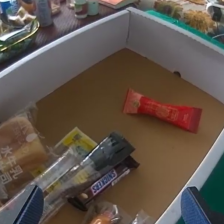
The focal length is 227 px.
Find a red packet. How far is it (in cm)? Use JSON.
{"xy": [162, 109], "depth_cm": 37.1}
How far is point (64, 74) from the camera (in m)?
0.418
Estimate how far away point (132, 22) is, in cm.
46.0
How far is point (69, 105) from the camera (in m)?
0.402
